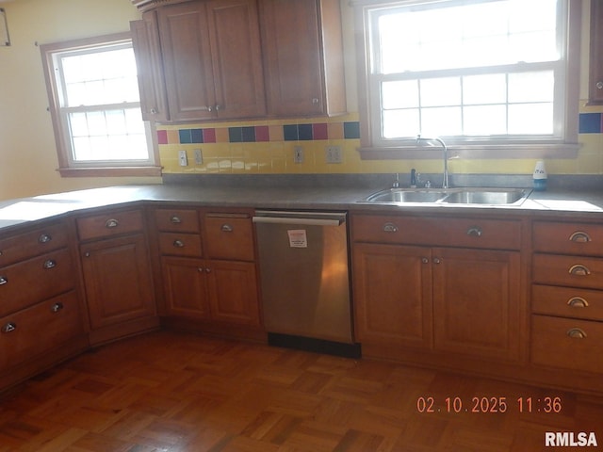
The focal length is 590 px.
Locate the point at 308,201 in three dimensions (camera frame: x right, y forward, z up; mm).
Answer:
(37, 3043, 129)

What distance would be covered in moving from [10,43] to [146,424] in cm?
324

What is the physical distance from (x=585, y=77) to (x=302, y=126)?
1.56m

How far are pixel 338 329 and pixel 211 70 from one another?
165cm

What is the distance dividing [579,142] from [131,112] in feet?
9.60

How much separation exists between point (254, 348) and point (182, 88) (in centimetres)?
160

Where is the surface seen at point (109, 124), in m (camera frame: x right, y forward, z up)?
(-1.41, 4.31, 0.74)

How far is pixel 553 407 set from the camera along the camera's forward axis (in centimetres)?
252

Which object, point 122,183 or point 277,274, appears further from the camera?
point 122,183

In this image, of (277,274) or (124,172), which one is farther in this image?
(124,172)

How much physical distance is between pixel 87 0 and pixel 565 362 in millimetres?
3730

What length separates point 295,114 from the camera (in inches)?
129

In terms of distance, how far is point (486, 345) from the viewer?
274 centimetres

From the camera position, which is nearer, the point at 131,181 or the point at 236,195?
the point at 236,195

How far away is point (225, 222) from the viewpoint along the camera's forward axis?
3.24 metres

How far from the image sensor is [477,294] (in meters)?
2.71

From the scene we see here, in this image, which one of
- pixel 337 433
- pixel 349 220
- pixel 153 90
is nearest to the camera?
pixel 337 433

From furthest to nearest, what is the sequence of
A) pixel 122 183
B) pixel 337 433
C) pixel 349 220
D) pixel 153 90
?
pixel 122 183
pixel 153 90
pixel 349 220
pixel 337 433

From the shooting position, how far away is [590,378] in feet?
8.48

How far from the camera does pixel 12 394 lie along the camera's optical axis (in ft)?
9.62

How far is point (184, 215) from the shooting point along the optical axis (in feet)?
11.0

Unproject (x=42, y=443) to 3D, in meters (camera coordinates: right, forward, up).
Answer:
(-1.10, 2.49, -0.92)

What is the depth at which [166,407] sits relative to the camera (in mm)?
2721
